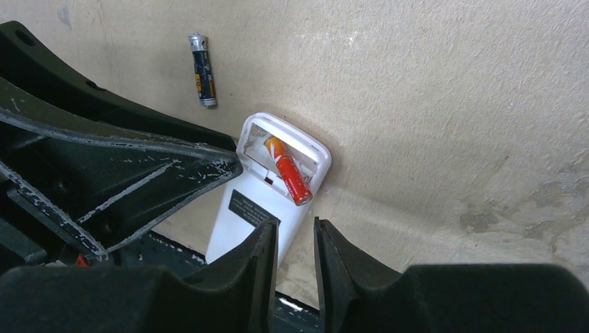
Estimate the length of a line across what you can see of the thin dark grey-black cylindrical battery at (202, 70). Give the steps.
Actual size: about 4.3 cm
Edges: (197, 33), (208, 106)
Size in the image = sqrt((208 - 197)^2 + (106 - 33)^2) = 74 px
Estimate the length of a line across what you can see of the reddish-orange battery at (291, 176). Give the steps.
Actual size: about 4.2 cm
Edges: (271, 136), (305, 202)
Size in the image = sqrt((305 - 271)^2 + (202 - 136)^2) = 74 px
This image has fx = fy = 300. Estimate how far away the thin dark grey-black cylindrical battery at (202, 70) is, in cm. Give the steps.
Depth = focal length * actual size / size in the image = 300 * 4.3 / 74 = 17.4 cm
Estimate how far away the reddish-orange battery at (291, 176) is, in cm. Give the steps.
Depth = focal length * actual size / size in the image = 300 * 4.2 / 74 = 17.0 cm
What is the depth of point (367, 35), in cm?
14.1
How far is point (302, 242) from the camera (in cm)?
20.2
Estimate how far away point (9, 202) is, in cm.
12.2
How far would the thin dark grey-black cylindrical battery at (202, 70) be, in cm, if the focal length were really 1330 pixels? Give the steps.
Depth = focal length * actual size / size in the image = 1330 * 4.3 / 74 = 77.3 cm
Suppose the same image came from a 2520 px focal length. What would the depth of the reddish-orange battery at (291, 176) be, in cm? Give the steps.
Depth = focal length * actual size / size in the image = 2520 * 4.2 / 74 = 143.0 cm
